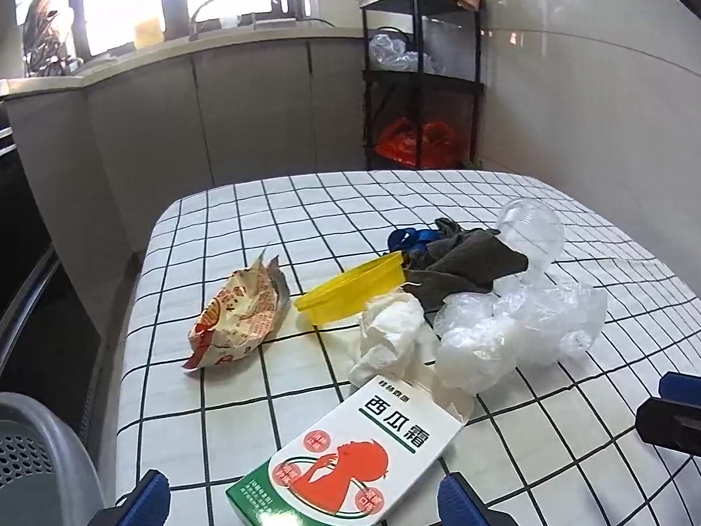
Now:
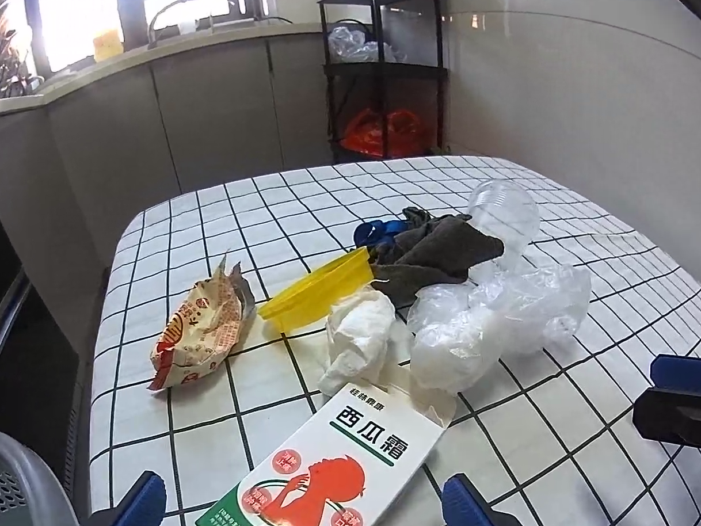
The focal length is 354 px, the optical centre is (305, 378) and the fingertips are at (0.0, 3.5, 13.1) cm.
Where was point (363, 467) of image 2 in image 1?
[387, 451]
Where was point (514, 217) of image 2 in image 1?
[540, 236]
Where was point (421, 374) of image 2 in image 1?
[444, 374]
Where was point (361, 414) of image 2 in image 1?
[387, 404]
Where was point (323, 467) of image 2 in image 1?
[350, 449]
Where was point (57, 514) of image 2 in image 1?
[83, 478]
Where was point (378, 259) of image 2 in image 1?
[410, 265]
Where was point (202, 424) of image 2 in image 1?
[233, 404]
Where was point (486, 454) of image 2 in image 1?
[498, 454]
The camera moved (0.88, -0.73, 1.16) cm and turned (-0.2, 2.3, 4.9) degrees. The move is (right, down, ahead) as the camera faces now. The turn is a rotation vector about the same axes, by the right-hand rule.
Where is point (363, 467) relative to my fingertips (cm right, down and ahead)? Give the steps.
Same point in image 1: (387, 451)
Lens distortion: small
Without the rotation = (387, 451) rotated by (0.2, -2.3, -4.9) degrees = (378, 442)
Shift in y = 442 - 467 = -25 px
Pixels from centre = 442 - 378 = 64 px
Depth = (focal length * move down - pixels from centre * move ahead) / shift = (354 * (-0.73) - 64 * 1.16) / (-25) = (-258.42 - 74.24) / (-25) = -332.66 / (-25) = 13.3 cm
Right of the camera: about 2.3 cm
Down from the camera: about 3.5 cm
Offset = (right, down, depth) - fingertips = (2.3, 3.5, 13.3) - (0.0, 3.5, 13.1) = (2.3, 0.0, 0.2) cm
Would the fingertips close on that exact spot? maybe
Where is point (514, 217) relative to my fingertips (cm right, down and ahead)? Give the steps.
Same point in image 1: (540, 236)
Lens distortion: too large to triangulate
Depth by eye: about 21.9 cm
Right of the camera: about 16.3 cm
Down from the camera: about -12.5 cm
Offset = (right, down, depth) - fingertips = (16.3, -12.5, 21.9) - (0.0, 3.5, 13.1) = (16.3, -16.0, 8.8) cm
Would the fingertips close on that exact spot? no
